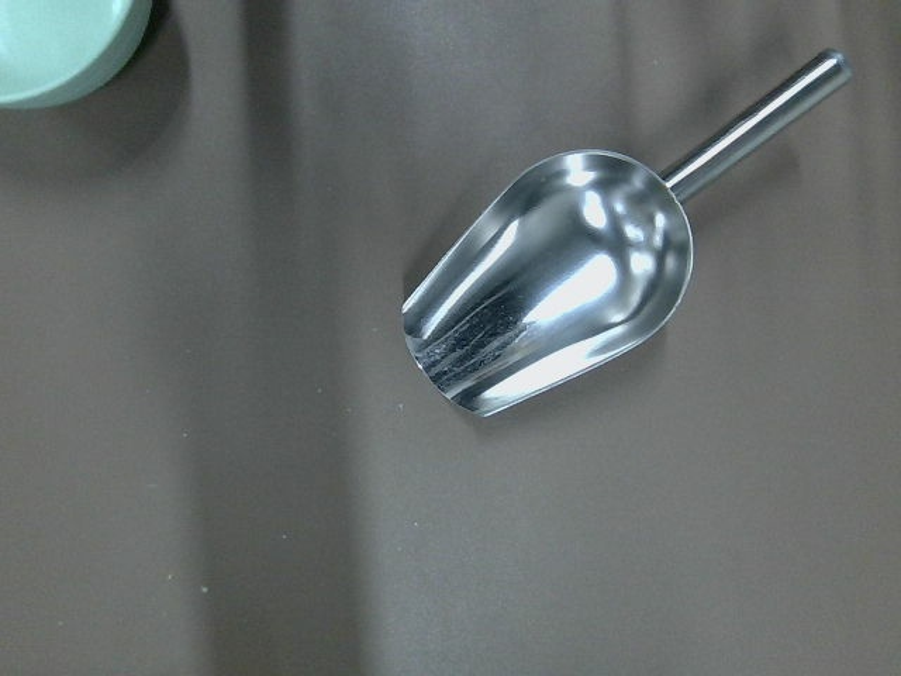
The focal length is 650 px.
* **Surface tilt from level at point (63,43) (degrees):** 2
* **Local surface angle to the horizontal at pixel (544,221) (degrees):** 8
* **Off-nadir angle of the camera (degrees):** 1
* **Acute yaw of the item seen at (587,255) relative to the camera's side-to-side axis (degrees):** 44
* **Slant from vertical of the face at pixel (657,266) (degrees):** 62
